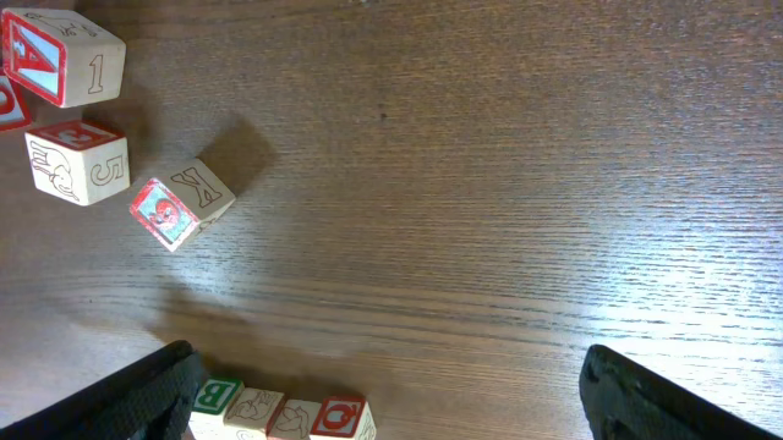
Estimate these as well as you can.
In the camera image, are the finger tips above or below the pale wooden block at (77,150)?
The finger tips appear below the pale wooden block at (77,150) in the camera image.
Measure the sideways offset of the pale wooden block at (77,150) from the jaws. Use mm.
About 146 mm left.
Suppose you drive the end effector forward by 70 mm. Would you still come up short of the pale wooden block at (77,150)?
yes
